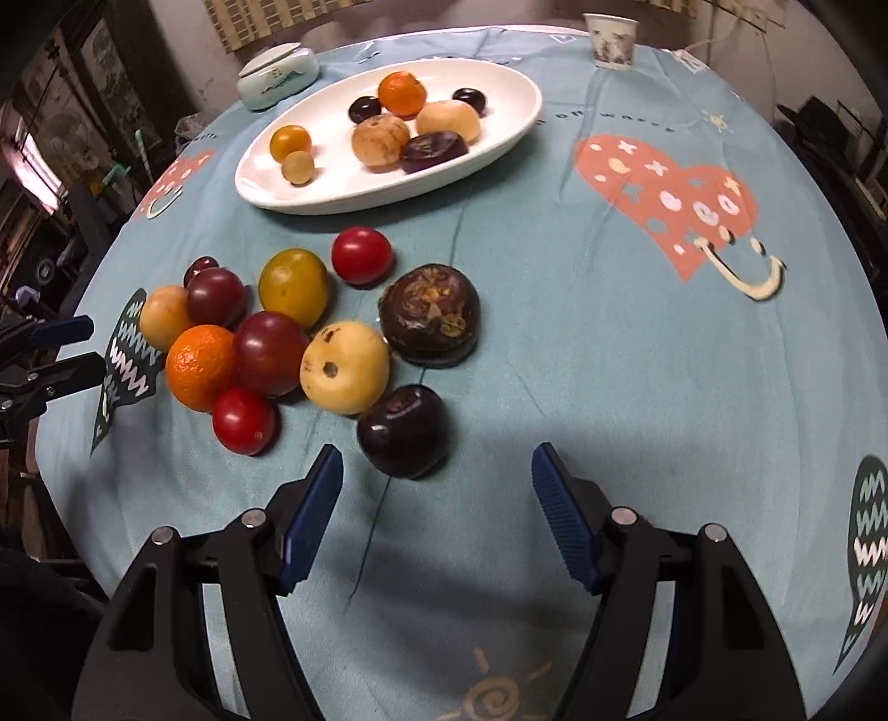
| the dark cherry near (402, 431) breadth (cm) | 3.3 |
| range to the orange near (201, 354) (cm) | 13.3 |
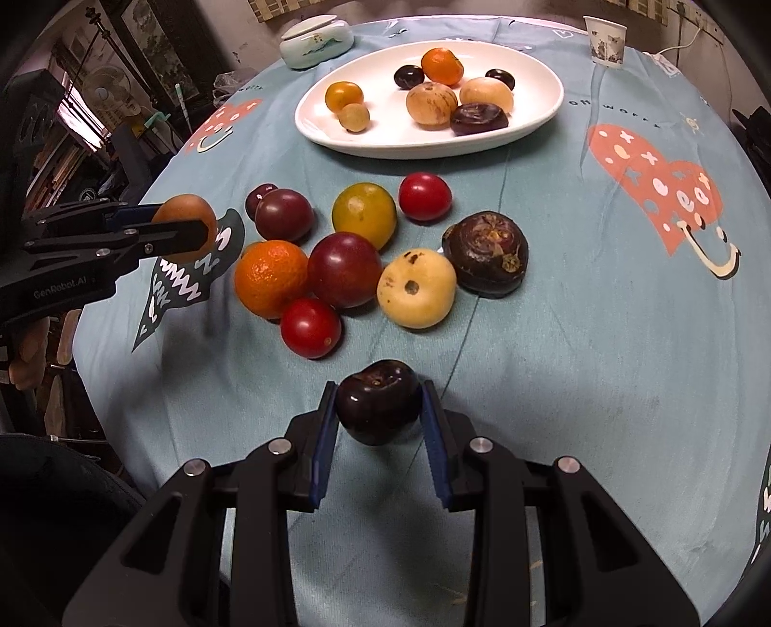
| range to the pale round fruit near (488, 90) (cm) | 17.4 |
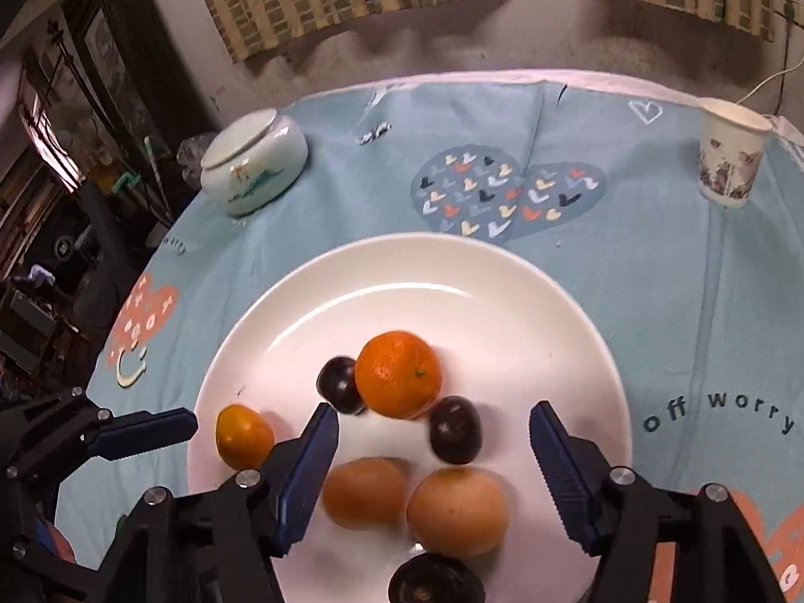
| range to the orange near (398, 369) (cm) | 15.9 |
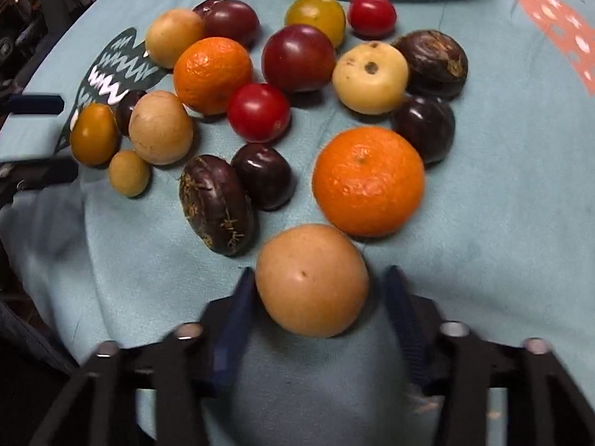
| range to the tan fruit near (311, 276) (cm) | 9.7 |
